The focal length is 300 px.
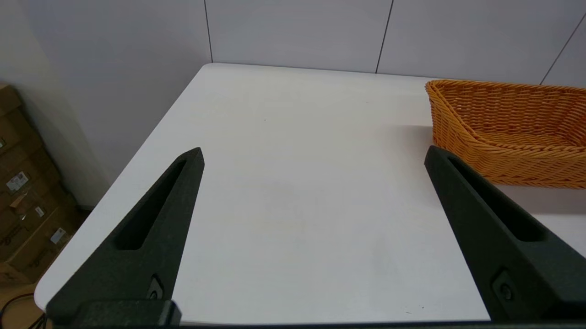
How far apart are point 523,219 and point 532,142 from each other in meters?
0.573

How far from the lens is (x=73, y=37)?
0.684m

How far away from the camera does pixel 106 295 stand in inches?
2.41

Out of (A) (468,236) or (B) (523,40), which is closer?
(A) (468,236)

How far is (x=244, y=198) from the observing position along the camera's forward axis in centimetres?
38.0

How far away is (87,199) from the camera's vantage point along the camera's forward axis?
3.512ft

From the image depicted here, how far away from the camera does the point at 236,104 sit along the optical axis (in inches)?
22.38

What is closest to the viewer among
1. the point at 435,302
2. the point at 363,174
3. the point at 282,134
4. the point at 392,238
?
the point at 435,302

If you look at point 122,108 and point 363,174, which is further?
point 122,108

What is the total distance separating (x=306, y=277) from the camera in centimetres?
30.3

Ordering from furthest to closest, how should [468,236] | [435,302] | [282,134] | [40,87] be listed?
[40,87], [282,134], [435,302], [468,236]

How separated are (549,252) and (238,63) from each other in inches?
29.28

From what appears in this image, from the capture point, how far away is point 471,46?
0.705 metres

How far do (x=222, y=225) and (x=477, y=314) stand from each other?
0.281 metres

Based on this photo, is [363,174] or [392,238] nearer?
[392,238]

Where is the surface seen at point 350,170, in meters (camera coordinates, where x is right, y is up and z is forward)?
(0.080, -0.003, 0.444)

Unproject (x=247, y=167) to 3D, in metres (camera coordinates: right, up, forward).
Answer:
(-0.072, 0.001, 0.427)

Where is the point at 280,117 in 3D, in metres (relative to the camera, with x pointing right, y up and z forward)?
(-0.031, 0.094, 0.543)

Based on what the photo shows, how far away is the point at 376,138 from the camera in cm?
51.8

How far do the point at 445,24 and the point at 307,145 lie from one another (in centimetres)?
47.5

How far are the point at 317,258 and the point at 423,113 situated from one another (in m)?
0.431

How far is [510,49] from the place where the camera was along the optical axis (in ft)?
2.328

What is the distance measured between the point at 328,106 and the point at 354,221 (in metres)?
0.298
